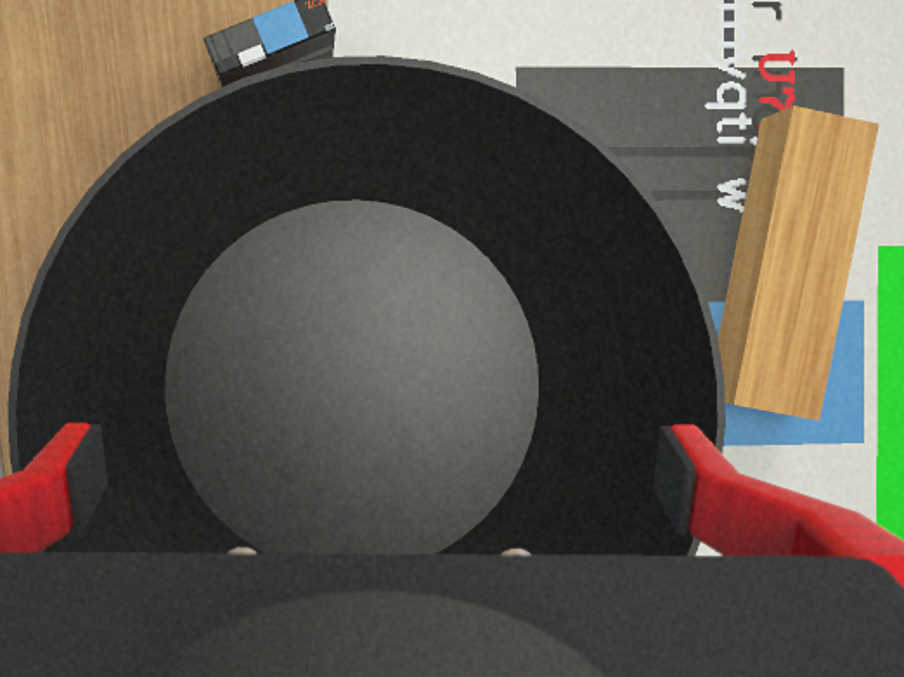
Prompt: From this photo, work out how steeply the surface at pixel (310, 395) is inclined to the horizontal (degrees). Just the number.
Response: 0

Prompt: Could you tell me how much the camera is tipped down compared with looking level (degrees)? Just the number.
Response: 81

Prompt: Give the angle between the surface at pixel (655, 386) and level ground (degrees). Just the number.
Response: 80

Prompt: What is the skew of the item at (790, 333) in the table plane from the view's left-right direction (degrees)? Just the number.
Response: 79

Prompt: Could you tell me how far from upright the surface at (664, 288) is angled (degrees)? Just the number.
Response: 6

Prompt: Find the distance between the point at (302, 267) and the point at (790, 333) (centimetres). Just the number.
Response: 18.0

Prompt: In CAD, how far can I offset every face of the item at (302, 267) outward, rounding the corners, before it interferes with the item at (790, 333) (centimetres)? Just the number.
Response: 5.7

